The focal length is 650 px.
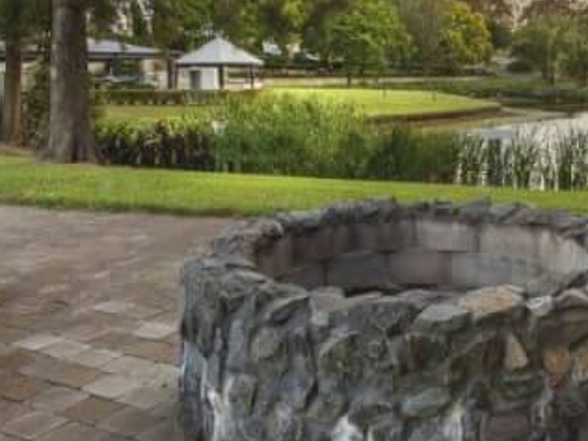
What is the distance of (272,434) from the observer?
2579mm

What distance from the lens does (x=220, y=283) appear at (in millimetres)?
2797

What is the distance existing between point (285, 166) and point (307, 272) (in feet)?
25.8

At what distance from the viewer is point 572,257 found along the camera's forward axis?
333cm

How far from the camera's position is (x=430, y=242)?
161 inches

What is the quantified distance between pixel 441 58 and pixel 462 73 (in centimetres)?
429

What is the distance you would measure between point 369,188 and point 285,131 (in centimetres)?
407

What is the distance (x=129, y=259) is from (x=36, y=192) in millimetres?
3472

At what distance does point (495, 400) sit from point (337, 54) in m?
39.7

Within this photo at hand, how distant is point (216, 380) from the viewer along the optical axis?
2803 mm

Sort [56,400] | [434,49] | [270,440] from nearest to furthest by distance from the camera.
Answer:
[270,440]
[56,400]
[434,49]

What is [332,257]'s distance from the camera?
4.13m

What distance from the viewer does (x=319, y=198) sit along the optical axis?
796 cm

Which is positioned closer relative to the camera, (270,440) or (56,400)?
(270,440)

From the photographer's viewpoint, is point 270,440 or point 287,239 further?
point 287,239

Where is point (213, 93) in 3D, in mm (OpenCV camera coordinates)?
(-2809, -5248, 27698)

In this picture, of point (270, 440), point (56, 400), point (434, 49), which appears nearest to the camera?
point (270, 440)

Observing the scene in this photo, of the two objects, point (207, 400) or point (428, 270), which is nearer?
point (207, 400)

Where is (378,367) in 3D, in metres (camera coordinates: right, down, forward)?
(0.32, 0.48, 2.35)

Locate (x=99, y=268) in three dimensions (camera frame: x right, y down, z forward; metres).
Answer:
(-1.34, 0.29, 5.80)

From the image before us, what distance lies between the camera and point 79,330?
179 inches

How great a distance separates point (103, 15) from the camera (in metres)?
14.7

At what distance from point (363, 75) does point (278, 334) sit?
4238 centimetres
